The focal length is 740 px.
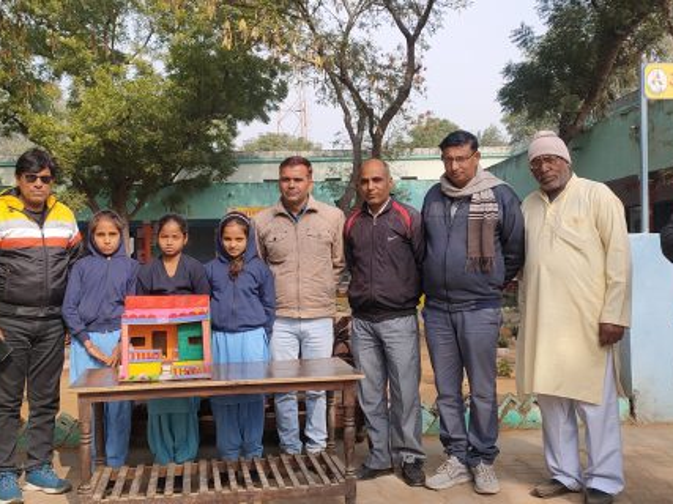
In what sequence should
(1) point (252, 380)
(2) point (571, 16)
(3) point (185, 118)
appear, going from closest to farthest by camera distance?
1. (1) point (252, 380)
2. (2) point (571, 16)
3. (3) point (185, 118)

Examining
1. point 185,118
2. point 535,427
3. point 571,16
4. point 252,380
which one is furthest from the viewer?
point 185,118

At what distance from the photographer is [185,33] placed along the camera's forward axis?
18.6m

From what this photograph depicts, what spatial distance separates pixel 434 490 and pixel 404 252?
1320 mm

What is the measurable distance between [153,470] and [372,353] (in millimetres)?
1345

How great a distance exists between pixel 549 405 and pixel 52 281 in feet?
9.07

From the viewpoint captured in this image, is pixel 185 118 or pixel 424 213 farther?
pixel 185 118

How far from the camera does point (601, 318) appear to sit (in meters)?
3.86

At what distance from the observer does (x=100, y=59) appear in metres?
19.8

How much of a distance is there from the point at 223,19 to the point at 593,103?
731 centimetres

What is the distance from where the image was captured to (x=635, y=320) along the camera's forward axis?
5.61 metres

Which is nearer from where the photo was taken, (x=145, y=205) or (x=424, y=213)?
(x=424, y=213)

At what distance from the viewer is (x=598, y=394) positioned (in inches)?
152

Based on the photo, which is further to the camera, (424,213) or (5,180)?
(5,180)

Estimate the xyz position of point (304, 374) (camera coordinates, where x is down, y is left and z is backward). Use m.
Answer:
(0.60, 0.16, -3.64)

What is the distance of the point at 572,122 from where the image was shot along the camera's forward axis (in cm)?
1477

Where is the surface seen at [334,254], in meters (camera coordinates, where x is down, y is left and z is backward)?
(0.01, 0.01, -4.36)

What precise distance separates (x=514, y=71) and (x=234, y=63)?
7319 mm

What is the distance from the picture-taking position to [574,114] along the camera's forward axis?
47.6 ft

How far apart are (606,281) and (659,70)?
2.53 metres

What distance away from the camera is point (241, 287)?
413 cm

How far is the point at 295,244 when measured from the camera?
4275 millimetres

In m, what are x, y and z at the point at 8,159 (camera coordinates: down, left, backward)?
(-3.16, 11.24, -24.90)
